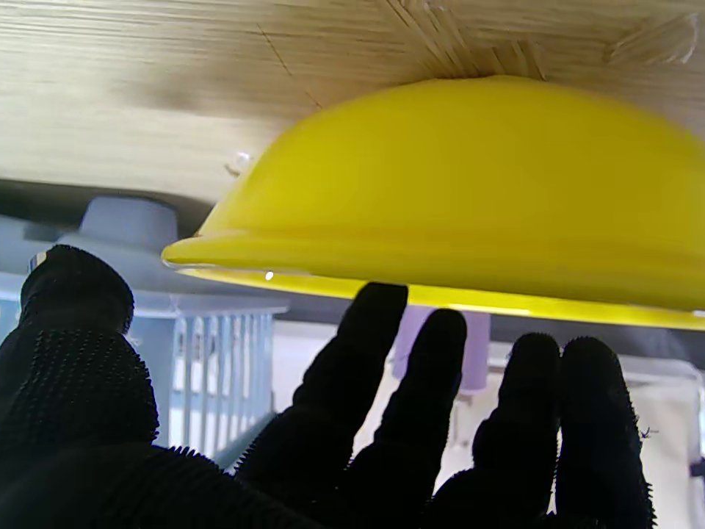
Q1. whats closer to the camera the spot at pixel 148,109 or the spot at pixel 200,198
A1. The spot at pixel 148,109 is closer.

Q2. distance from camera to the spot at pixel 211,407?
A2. Estimated at 302 millimetres.

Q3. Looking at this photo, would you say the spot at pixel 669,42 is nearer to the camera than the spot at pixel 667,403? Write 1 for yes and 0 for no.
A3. 1

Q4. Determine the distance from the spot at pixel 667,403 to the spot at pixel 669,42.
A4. It comes to 707 millimetres.

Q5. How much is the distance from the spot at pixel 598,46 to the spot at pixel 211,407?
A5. About 310 millimetres apart.

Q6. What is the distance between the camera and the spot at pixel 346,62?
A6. Roughly 92 millimetres.

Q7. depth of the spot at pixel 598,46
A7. I'd estimate 78 millimetres.

